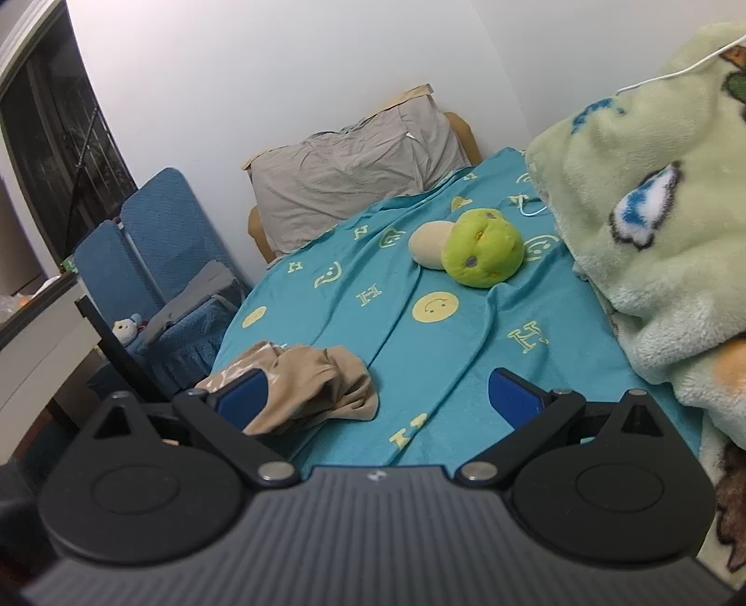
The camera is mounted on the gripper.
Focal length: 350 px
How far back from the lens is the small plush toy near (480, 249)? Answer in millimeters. 466mm
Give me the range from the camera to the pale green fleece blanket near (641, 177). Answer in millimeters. 205mm
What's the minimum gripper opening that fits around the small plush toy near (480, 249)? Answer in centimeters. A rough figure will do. 10cm
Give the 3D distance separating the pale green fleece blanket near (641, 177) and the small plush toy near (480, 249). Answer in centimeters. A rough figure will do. 27cm
